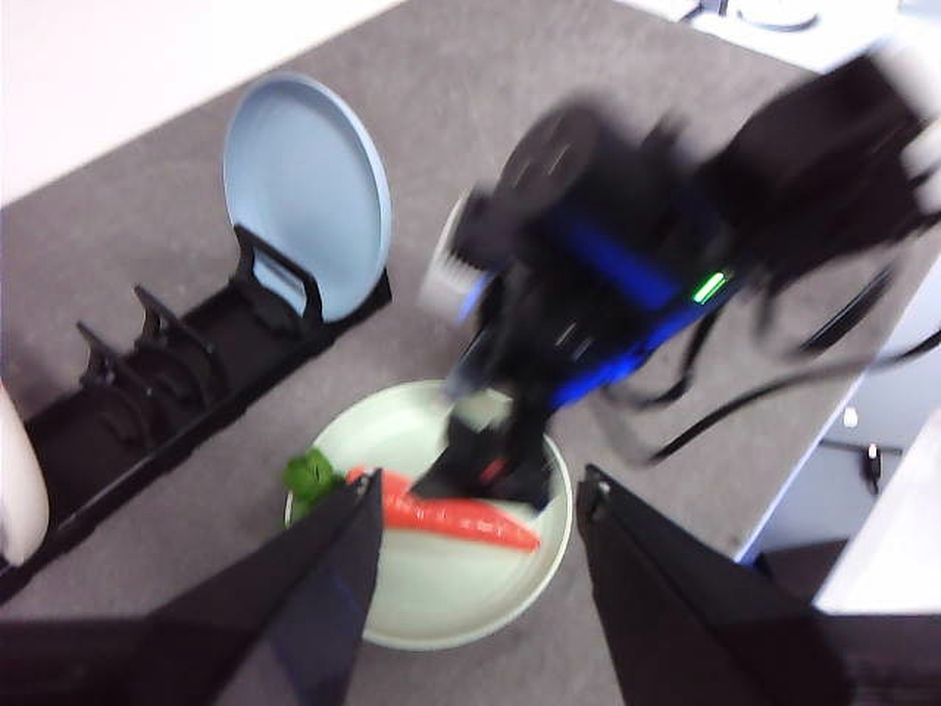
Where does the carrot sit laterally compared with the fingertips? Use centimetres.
left: 0.4 centimetres
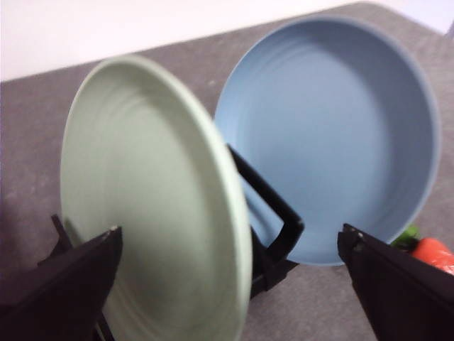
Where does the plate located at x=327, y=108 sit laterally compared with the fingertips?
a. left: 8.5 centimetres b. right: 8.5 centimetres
b
